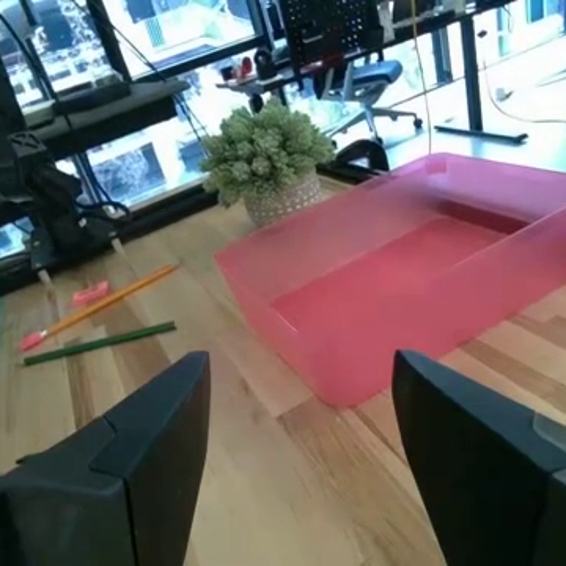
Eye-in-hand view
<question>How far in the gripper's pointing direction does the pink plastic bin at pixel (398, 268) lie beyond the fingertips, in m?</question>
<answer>Something like 0.349 meters.</answer>
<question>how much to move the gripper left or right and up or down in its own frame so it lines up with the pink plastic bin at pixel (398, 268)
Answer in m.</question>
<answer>You'd move 0.116 meters to the right and 0.095 meters down.</answer>
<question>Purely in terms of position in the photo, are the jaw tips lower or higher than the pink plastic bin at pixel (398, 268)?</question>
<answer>The jaw tips are lower in the photo.</answer>
